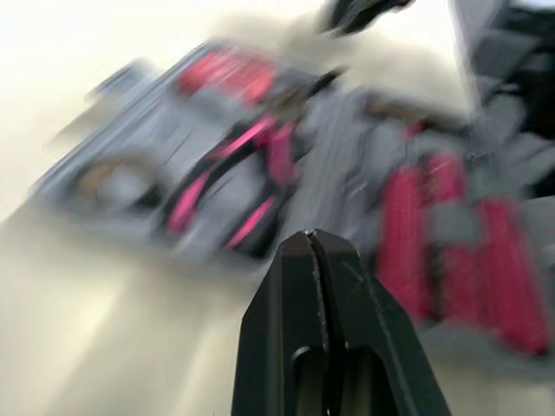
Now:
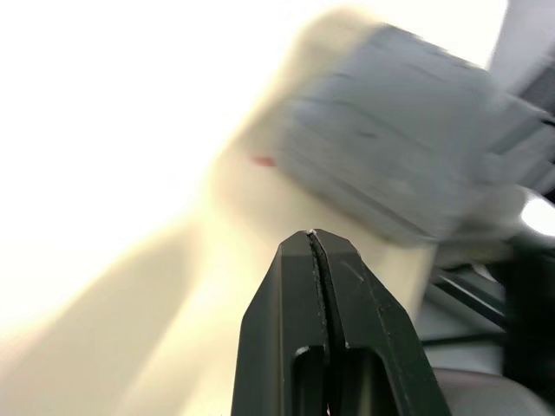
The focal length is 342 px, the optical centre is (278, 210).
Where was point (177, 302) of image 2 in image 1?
out of view
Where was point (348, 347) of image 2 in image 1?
on the gripper
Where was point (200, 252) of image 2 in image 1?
out of view
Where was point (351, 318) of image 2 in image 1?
on the gripper
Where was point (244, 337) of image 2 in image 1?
on the gripper
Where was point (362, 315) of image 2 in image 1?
on the gripper
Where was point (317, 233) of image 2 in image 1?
on the gripper
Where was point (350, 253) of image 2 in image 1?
on the gripper
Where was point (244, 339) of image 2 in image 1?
on the gripper
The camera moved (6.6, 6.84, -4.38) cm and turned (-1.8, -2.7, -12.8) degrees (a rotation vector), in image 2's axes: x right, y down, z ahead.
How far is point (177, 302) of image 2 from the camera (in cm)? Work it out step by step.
In image 1: out of view, so can't triangulate
Depth ≈ 13.0 cm
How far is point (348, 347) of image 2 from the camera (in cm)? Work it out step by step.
In image 1: it moves with the camera, so can't triangulate
Depth ≈ 5.6 cm
